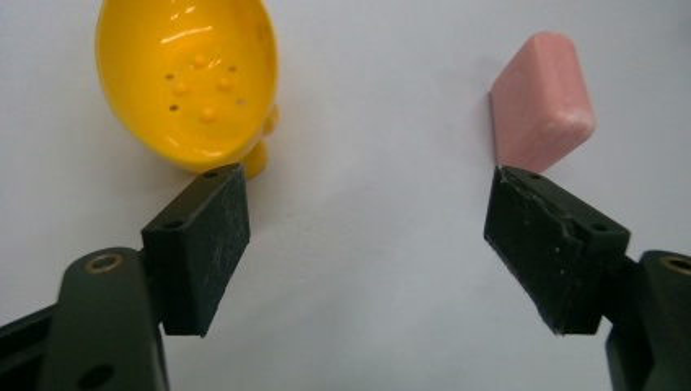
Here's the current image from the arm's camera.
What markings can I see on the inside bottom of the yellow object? It has small dark holes and raised round bumps.
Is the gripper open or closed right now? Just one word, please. Open
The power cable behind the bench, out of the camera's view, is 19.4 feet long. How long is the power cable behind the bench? The power cable is 19.4 feet long.
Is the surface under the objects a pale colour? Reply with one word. Yes
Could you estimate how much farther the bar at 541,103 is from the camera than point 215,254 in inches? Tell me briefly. 4.1 inches, approximately.
